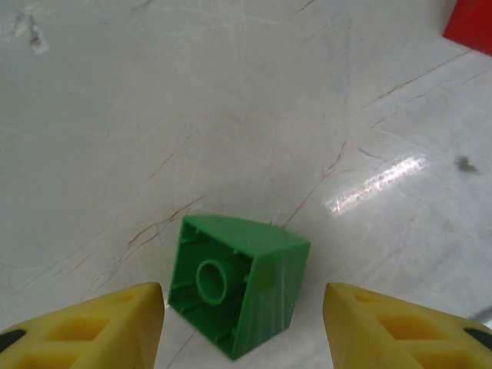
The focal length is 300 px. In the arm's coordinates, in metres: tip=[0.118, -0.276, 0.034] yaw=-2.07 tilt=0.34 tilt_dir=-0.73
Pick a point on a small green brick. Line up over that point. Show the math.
Small green brick: at (234, 296)
Going straight down, the gripper lands at: (244, 299)
Gap right in the image: about -0.003 m
Gap up in the image: about 0.002 m
Image right, in the arm's axes = (cos(yaw), sin(yaw)) = (cos(-2.07), sin(-2.07)) = (-0.479, -0.878)
Image up, in the arm's axes = (-sin(yaw), cos(yaw)) = (0.878, -0.479)
Move = gap right * image right + gap up * image up = -0.003 * (-0.479, -0.878) + 0.002 * (0.878, -0.479) = (0.003, 0.002) m
New position = tip + move = (0.118, -0.276) + (0.003, 0.002) = (0.121, -0.274) m
Length of the move = sqrt(0.003^2 + 0.002^2) = 0.004 m
Already lined up (within 0.02 m)? 0.004 < 0.02, so yes
